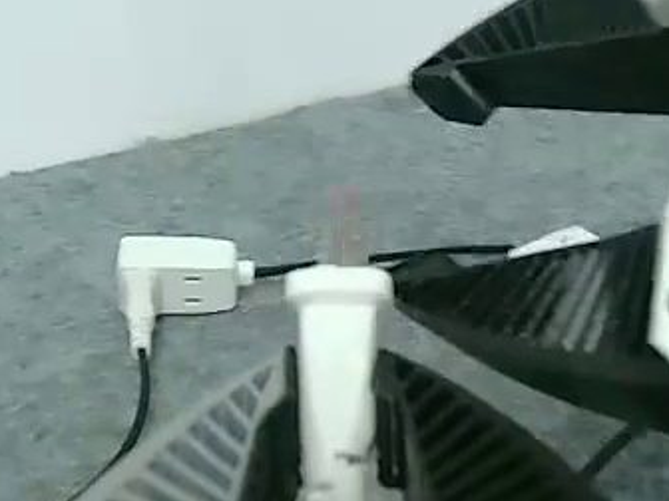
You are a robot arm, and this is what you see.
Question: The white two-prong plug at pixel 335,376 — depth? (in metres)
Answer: The range from the camera to the white two-prong plug at pixel 335,376 is 0.117 metres.

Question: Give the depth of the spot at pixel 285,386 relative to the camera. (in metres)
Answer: In camera coordinates, the spot at pixel 285,386 has a depth of 0.116 metres.

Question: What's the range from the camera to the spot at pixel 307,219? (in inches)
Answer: The camera sees the spot at pixel 307,219 at a depth of 18.2 inches.

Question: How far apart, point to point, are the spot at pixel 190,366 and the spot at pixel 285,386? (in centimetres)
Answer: Taking depth into account, the spot at pixel 190,366 and the spot at pixel 285,386 are 26.0 centimetres apart.

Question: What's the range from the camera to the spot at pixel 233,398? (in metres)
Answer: In this image, the depth of the spot at pixel 233,398 is roughly 0.115 metres.

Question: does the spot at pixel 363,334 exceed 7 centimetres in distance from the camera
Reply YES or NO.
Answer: YES.

